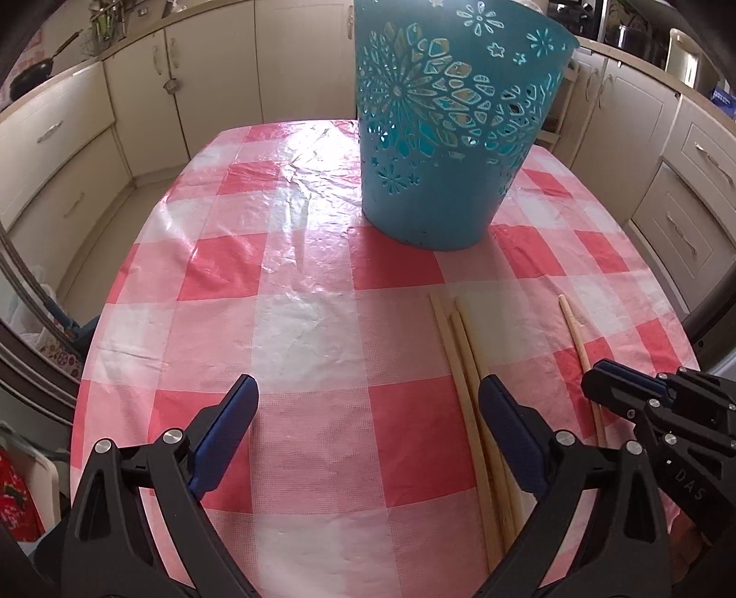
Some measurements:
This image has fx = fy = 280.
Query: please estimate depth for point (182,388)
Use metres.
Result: Around 0.116 m.
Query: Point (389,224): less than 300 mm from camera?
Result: Yes.
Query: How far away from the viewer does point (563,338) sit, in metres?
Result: Around 0.146 m.
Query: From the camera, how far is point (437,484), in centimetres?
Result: Around 9.9 cm.
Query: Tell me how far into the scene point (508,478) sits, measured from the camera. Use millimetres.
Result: Around 98 mm.
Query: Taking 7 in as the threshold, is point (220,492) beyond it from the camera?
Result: No.
